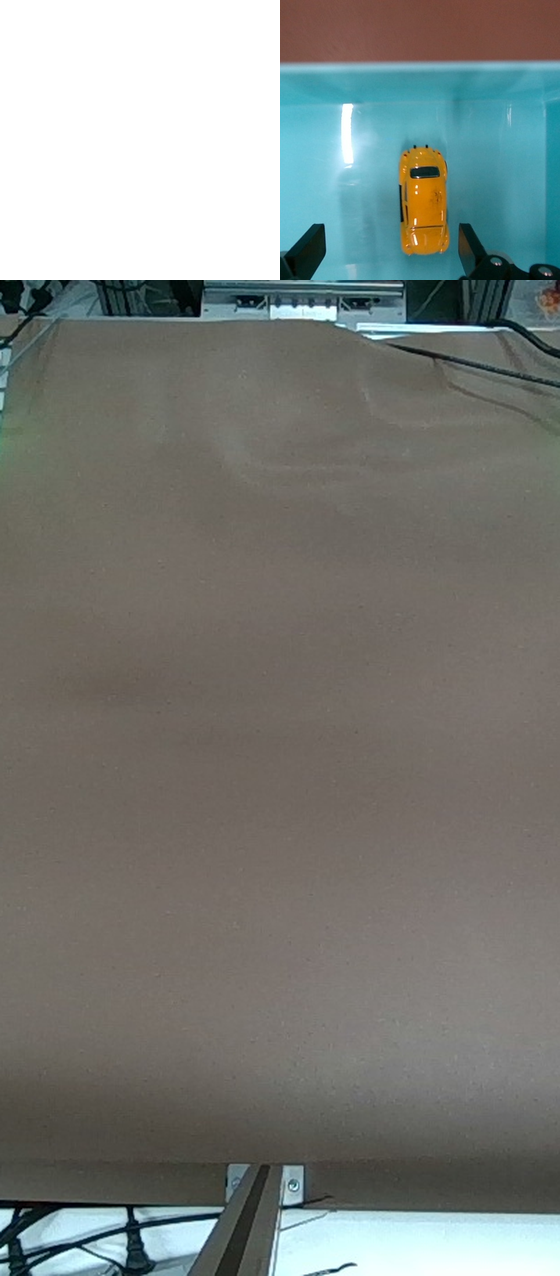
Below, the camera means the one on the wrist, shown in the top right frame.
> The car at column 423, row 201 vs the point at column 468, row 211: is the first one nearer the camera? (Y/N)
Y
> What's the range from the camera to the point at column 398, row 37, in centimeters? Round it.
22 cm
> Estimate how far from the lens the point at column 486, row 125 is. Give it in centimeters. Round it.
24 cm
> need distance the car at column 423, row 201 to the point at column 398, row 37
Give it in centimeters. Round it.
16 cm
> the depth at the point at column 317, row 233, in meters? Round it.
0.13 m
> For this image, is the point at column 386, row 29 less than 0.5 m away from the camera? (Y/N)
Y
